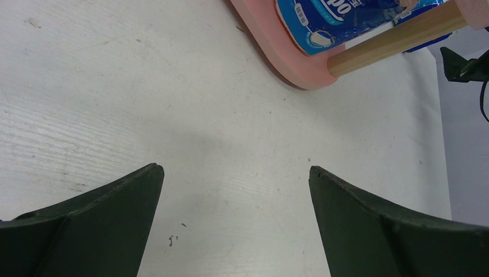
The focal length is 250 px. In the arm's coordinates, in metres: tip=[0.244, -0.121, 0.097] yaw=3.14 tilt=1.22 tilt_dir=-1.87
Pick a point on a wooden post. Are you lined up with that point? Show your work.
Wooden post: pixel (442, 20)
Spot straight below the gripper: (175, 179)
Gap right in the image ≈ 0.185 m
Gap up in the image ≈ 0.148 m
Image right, in the arm's axes = (cos(yaw), sin(yaw)) = (cos(3.14), sin(3.14)) = (-1.000, 0.002)
Image up, in the arm's axes = (-sin(yaw), cos(yaw)) = (-0.002, -1.000)
Move = gap right * image right + gap up * image up = 0.185 * (-1.000, 0.002) + 0.148 * (-0.002, -1.000) = (-0.185, -0.148) m
Goal = tip + move = (0.244, -0.121) + (-0.185, -0.148) = (0.059, -0.269) m
Length of the move = sqrt((-0.185)^2 + (-0.148)^2) = 0.237 m
Lined up (within 0.02 m)? 0.237 >= 0.02, so no
